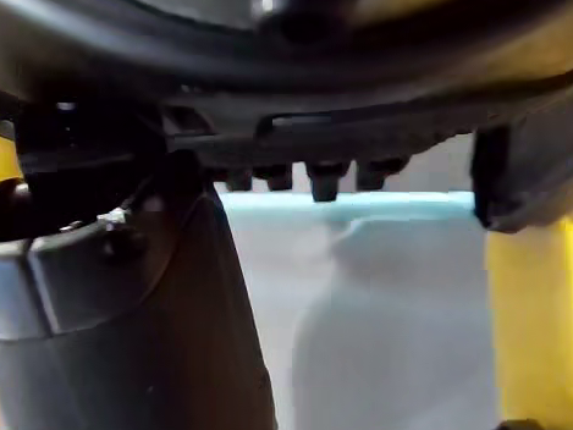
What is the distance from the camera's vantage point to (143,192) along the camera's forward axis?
6.2 cm

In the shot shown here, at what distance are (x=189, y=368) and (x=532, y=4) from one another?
6.8 cm

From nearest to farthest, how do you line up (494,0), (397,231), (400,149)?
(494,0) < (400,149) < (397,231)

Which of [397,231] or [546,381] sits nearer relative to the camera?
[546,381]

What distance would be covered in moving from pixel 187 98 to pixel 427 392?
0.194 meters

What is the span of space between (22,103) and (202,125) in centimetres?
3.5

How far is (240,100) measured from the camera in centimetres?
6.1

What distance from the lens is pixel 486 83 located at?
2.34 inches

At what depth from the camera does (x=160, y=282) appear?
5.7 centimetres

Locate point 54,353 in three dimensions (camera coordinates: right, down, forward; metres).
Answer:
(-0.034, 0.020, 0.052)

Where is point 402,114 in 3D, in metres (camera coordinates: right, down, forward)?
(0.021, -0.018, 0.068)

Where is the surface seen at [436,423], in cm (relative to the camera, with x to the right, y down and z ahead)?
(7.5, 10.4, 18.9)

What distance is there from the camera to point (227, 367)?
2.53 inches

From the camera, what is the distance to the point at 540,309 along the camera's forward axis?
10.6cm

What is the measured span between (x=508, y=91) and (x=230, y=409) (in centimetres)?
7.0

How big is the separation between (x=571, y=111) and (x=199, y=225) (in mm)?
76

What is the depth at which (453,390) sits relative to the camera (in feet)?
0.622

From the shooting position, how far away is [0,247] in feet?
0.191

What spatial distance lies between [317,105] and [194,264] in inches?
1.36

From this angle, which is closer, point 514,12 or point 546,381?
point 514,12

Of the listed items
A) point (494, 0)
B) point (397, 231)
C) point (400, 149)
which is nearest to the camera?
point (494, 0)

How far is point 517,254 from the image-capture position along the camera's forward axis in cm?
11.1

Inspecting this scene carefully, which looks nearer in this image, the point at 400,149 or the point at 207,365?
the point at 207,365
